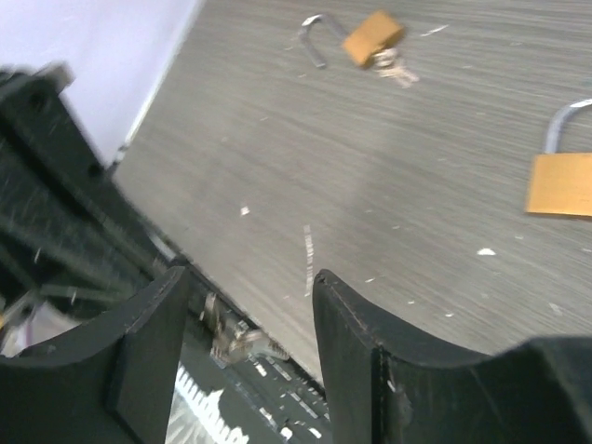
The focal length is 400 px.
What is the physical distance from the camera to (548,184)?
13.30 inches

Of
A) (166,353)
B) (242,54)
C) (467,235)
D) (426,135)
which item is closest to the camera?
(166,353)

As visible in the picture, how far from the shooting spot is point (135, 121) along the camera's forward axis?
72.4 cm

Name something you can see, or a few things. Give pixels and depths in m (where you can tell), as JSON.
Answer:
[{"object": "small metal key", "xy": [237, 351]}, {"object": "padlock", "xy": [585, 182], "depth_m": 0.324}]

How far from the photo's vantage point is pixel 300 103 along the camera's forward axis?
51.2 centimetres

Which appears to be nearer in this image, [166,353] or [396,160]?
[166,353]

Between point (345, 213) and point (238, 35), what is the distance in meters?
0.349

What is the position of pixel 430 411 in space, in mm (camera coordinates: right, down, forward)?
(18, 25, 55)

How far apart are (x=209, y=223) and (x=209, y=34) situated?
32.5 centimetres

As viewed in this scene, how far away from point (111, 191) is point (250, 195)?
1.203 feet

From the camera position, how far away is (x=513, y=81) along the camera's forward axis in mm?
386

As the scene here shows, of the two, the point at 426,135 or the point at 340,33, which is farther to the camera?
the point at 340,33

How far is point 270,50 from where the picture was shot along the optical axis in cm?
56.2

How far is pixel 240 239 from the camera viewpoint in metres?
0.509

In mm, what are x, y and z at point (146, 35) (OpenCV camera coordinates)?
(-275, -343, 717)

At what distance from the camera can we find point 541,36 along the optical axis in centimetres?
38.3

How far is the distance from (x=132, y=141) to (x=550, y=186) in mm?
620

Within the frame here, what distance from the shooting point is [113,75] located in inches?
27.73
